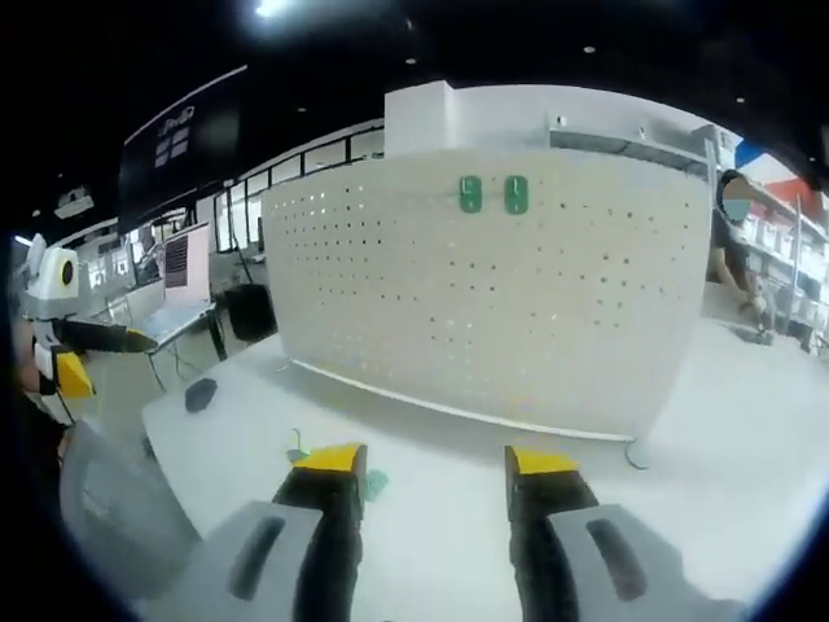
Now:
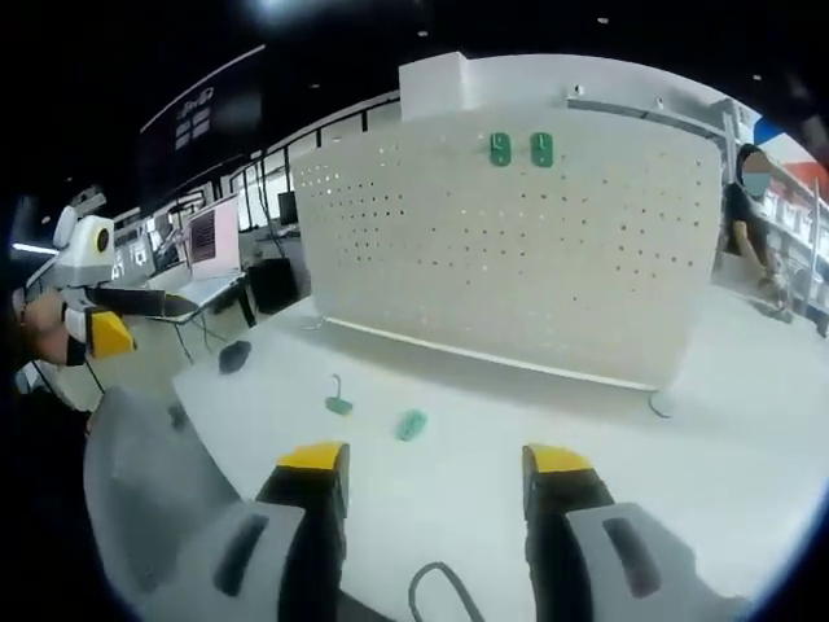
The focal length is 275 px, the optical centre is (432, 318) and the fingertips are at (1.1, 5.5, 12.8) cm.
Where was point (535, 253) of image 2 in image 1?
[507, 302]
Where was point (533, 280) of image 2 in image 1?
[504, 331]
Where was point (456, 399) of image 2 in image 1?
[422, 457]
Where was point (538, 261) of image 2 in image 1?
[510, 310]
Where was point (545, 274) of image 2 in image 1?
[517, 325]
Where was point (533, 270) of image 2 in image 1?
[504, 319]
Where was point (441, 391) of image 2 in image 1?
[406, 448]
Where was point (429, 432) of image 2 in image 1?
[392, 492]
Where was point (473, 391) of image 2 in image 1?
[440, 448]
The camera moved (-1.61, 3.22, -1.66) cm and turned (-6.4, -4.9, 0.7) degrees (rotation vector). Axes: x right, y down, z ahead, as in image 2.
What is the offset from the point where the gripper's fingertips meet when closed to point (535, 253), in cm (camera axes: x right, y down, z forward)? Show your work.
In image 1: (507, 302)
Lens distortion: too large to triangulate
Depth ~ 32.6 cm
Right of the camera ~ 13.1 cm
Down from the camera ~ -8.3 cm
From the fingertips = (right, down, depth) - fingertips = (13.1, -8.3, 32.6) - (1.1, 5.5, 12.8) = (12.0, -13.8, 19.8) cm
If I closed now, would that point be between the fingertips? no
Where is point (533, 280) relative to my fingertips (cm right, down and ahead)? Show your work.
In image 1: (504, 331)
Lens distortion: too large to triangulate
Depth ~ 34.4 cm
Right of the camera ~ 13.2 cm
Down from the camera ~ -5.0 cm
From the fingertips = (right, down, depth) - fingertips = (13.2, -5.0, 34.4) - (1.1, 5.5, 12.8) = (12.1, -10.5, 21.6) cm
If I closed now, would that point be between the fingertips? no
